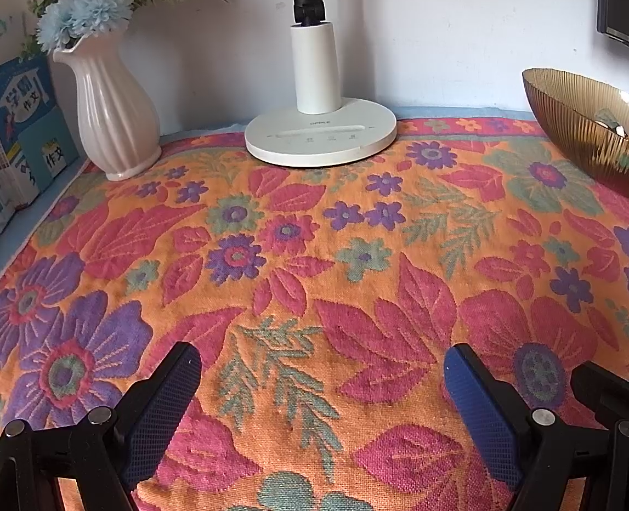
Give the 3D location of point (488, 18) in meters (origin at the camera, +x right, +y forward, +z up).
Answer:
(0.228, 0.318, 0.312)

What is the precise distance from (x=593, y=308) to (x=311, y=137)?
0.870ft

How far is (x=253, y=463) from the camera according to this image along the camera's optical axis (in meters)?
0.116

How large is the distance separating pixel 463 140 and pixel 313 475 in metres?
0.319

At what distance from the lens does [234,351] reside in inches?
6.25

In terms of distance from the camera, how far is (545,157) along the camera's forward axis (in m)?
0.274

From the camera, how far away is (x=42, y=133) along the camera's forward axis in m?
0.361

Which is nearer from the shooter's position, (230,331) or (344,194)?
(230,331)

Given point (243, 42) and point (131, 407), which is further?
point (243, 42)

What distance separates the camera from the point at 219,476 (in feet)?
0.367

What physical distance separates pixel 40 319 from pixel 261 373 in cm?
17.3

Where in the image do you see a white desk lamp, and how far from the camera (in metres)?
[321, 135], 0.301 metres

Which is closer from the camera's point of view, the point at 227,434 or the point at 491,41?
the point at 227,434

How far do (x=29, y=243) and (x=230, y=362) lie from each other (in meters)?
0.272

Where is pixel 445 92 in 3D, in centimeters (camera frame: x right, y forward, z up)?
(17.9, 40.0, 22.4)

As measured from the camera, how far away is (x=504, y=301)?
0.161 metres

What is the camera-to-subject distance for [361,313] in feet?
0.552

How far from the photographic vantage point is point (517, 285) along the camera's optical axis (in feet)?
0.549
